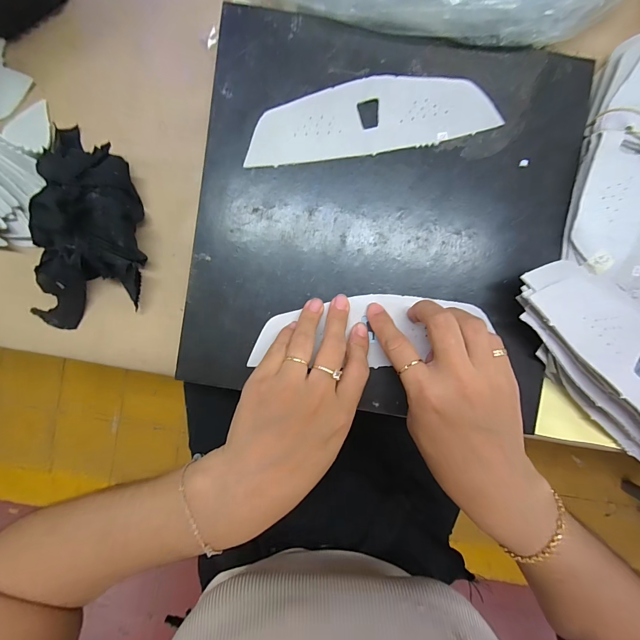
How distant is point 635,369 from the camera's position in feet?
0.80

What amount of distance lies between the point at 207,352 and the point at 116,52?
27.5 cm

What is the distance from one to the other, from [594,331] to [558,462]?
109.2 cm

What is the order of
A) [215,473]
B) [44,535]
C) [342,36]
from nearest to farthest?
[215,473] → [44,535] → [342,36]

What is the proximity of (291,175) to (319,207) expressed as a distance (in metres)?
0.03

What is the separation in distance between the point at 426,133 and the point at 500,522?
28.0cm

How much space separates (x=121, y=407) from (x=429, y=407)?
1.13 metres

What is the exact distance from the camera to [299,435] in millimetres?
199

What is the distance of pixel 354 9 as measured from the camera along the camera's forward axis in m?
0.25

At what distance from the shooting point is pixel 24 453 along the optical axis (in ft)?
3.45

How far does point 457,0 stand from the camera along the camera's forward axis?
230 mm

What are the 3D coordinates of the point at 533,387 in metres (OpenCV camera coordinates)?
(0.176, 0.055, 0.271)

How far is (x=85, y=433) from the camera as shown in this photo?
1.05 metres

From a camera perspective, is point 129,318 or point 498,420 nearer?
point 498,420

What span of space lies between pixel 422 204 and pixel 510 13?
142mm

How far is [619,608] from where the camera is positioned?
0.23 meters

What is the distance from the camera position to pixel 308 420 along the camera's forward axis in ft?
0.66

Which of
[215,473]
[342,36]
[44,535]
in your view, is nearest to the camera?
[215,473]

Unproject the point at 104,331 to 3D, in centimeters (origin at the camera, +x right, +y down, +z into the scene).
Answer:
(-19.1, 1.0, 29.3)

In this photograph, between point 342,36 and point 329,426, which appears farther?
point 342,36

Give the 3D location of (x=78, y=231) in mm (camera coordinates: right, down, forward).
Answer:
(-180, -66, 246)

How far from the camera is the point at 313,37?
0.26 m

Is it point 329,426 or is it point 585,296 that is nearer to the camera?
point 329,426
